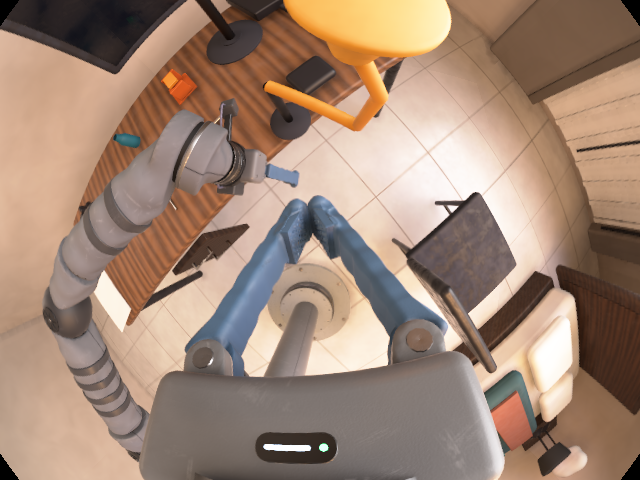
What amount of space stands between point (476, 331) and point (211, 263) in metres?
1.549

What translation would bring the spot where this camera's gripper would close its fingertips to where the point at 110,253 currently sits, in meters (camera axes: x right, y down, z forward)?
(-0.245, 0.035, 0.023)

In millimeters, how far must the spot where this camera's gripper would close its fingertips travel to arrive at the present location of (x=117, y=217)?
207

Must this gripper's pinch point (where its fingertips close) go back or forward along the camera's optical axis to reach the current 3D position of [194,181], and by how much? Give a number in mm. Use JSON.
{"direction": "forward", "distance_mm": 27}

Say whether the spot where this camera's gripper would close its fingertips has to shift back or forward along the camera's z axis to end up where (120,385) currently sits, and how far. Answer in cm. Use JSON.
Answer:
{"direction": "forward", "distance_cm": 7.1}

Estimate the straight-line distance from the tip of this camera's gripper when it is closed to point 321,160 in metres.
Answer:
1.238

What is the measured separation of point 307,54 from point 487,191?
1.378 meters

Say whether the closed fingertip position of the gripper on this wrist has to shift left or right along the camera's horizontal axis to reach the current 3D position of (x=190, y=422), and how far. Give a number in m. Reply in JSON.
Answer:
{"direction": "left", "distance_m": 0.027}

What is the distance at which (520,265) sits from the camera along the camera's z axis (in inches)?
51.10

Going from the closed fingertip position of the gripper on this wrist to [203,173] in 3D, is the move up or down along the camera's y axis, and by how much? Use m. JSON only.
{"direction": "up", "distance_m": 0.046}

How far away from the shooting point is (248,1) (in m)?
0.489

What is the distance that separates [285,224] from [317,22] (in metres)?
0.129

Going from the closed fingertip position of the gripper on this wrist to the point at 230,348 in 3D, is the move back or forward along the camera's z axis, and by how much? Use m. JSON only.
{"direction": "back", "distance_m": 0.094}

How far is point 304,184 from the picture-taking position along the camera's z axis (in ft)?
4.455

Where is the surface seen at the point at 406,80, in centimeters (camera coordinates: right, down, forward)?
(56.5, -104.2, 119.2)

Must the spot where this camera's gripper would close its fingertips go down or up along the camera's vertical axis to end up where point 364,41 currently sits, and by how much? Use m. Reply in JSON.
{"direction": "up", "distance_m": 0.095}

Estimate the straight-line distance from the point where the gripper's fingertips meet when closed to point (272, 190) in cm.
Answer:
126.9

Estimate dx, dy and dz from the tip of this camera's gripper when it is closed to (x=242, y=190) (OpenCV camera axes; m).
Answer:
(-0.115, -0.059, 0.171)

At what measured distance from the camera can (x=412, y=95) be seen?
3.961 feet

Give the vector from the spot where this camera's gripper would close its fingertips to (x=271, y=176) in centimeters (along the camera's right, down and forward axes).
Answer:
(-7.2, -8.5, 18.8)
